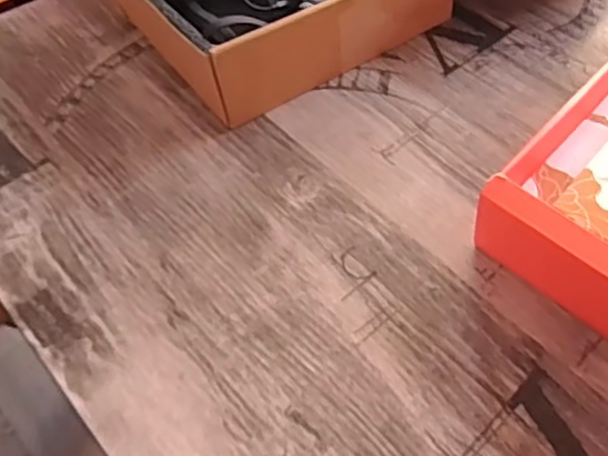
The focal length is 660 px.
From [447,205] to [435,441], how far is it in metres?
0.174

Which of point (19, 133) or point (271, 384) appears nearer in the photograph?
point (271, 384)

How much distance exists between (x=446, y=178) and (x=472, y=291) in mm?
104

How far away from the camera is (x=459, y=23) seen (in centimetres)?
63.7

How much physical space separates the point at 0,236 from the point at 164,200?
114 mm

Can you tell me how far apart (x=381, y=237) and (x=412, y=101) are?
14.8cm

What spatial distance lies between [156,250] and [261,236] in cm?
7.4

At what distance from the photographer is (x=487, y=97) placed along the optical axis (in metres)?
0.576

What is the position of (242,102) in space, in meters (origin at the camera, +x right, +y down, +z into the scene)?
(-0.049, -0.108, 0.571)

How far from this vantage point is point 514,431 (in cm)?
41.2

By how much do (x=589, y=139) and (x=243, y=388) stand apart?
303mm

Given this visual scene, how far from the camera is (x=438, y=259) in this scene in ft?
1.594

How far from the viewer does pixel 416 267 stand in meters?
0.485

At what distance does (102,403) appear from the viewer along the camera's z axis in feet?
1.525

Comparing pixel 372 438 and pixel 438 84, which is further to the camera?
pixel 438 84

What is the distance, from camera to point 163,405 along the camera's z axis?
18.03 inches

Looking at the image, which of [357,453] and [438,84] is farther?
[438,84]

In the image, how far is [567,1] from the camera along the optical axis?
646 mm

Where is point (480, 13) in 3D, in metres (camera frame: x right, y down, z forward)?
(0.183, -0.223, 0.642)

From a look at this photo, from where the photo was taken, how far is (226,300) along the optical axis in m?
0.493

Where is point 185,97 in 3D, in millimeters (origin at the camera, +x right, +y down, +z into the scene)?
(-102, -121, 620)
